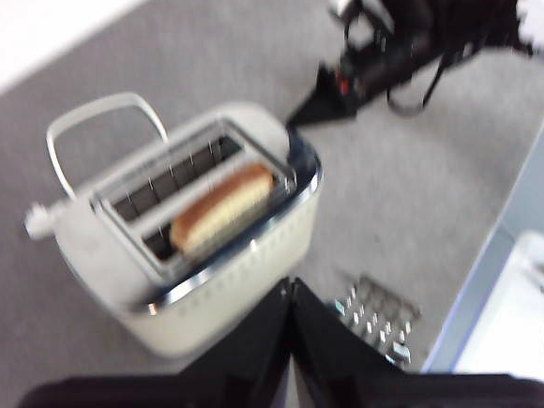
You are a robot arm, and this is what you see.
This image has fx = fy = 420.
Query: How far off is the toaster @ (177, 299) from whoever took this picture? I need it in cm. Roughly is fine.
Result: 35 centimeters
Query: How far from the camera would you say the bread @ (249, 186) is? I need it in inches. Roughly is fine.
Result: 15 inches
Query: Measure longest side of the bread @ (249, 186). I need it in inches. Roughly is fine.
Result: 5 inches
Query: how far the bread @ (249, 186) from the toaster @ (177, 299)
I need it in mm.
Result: 117 millimeters
